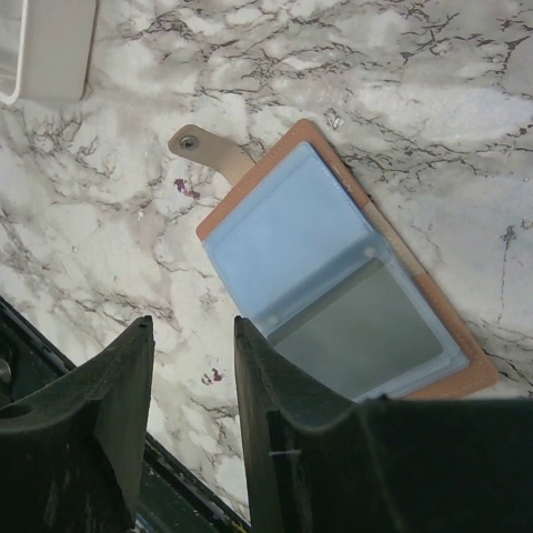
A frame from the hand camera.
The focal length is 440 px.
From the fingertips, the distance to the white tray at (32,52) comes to 25.9 cm.
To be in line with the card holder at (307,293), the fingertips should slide 6.0 cm right.
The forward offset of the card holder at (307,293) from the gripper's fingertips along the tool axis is 6.4 cm.
